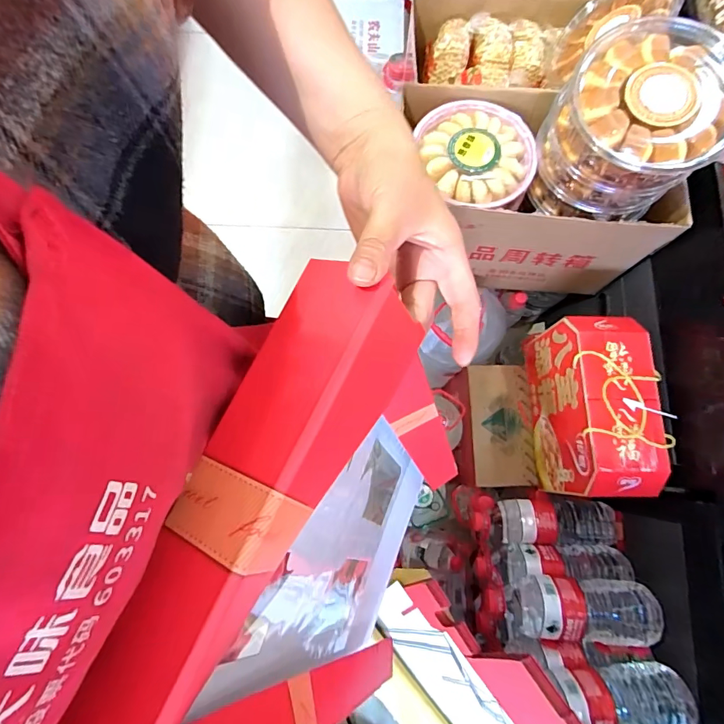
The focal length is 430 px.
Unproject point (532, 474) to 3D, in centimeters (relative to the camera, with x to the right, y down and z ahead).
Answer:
(39.7, 26.3, 101.2)

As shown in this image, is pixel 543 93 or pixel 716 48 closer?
pixel 716 48

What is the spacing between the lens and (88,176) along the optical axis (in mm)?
152

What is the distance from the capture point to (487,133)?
2.693 feet

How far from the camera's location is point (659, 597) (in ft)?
2.738

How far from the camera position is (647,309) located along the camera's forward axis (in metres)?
0.987

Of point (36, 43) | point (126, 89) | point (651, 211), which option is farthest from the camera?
point (651, 211)

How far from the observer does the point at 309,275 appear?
0.838 feet

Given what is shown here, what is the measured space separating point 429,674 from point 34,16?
96.8cm

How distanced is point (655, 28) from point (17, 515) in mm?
902

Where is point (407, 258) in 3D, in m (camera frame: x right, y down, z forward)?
(0.028, -0.065, 0.271)

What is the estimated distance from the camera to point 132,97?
17.1cm

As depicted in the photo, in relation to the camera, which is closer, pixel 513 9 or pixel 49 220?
pixel 49 220

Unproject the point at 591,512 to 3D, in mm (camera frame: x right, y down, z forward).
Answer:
(510, 333, 963)

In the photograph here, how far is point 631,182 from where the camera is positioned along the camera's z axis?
0.651m

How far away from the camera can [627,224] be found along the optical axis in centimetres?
75.0

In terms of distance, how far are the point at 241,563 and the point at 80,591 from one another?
0.064 meters

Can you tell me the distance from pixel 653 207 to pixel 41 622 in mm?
940

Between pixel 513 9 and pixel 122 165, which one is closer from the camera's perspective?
pixel 122 165

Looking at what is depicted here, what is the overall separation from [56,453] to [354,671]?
0.456m

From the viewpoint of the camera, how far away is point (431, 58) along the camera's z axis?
0.968 m

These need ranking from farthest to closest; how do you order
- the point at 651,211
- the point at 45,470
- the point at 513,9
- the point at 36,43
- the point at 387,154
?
the point at 513,9 → the point at 651,211 → the point at 387,154 → the point at 36,43 → the point at 45,470
